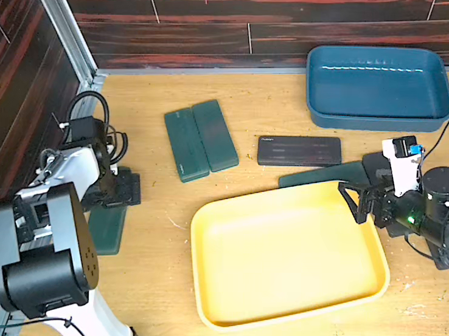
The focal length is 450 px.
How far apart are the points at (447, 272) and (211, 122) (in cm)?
61.8
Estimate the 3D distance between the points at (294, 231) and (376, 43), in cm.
56.3
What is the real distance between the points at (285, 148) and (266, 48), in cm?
30.2
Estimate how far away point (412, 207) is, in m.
0.686
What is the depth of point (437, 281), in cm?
87.3
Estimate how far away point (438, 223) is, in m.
0.628
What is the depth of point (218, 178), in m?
1.021
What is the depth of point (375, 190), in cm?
70.7
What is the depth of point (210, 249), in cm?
89.8
